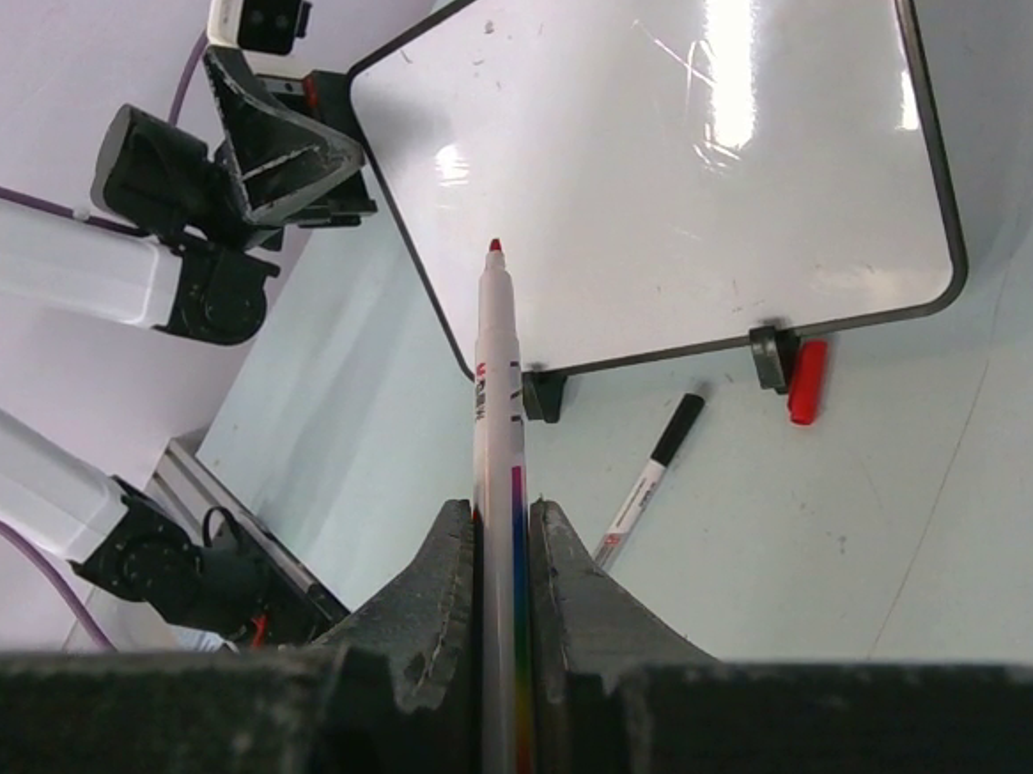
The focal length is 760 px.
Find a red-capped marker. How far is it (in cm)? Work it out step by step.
Pixel: (805, 397)
Edge pixels: (801, 423), (813, 341)
Span in pixels = √((813 − 801)² + (423 − 341)²) = 83 px
Actual span ≈ 4.2 cm
Depth = focal length × actual span / span in pixels = 760 × 4.2 / 83 = 38.5 cm
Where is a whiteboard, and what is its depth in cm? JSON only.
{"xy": [684, 144], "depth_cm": 35.6}
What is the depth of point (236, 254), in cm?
51.0
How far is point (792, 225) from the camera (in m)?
0.35
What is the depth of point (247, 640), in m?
0.60
